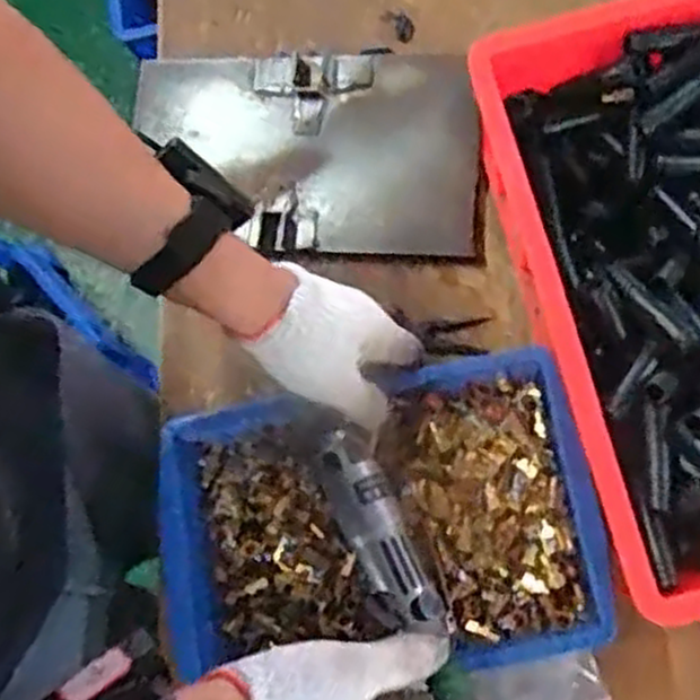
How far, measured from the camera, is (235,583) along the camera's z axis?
0.679 meters

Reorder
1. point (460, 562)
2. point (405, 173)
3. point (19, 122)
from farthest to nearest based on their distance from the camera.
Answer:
1. point (405, 173)
2. point (460, 562)
3. point (19, 122)

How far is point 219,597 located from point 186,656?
70mm

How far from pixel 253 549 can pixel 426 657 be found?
0.597 feet

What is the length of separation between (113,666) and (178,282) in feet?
0.724

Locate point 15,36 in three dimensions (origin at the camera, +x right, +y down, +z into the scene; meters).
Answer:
(-0.173, -0.163, 0.481)

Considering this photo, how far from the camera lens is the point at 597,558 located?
0.601 metres

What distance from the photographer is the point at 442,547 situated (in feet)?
2.037

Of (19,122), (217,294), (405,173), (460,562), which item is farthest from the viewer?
(405,173)

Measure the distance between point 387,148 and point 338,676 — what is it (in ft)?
1.419

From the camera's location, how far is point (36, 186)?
51.4 cm

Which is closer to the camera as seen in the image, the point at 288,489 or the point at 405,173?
the point at 288,489

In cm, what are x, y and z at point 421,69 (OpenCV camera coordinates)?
(6.2, -24.1, 75.8)

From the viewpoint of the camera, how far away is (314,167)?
76.0 centimetres

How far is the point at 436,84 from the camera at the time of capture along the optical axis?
75.0 centimetres

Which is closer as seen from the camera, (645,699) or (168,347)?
(645,699)

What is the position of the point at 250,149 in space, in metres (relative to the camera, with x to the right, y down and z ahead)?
(-0.084, -0.173, 0.775)

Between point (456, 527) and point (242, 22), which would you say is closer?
point (456, 527)

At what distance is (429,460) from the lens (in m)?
0.639

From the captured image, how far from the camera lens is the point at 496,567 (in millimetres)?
608

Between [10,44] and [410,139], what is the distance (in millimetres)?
349

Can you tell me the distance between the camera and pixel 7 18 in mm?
477

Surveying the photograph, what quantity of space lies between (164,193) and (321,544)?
0.907 feet
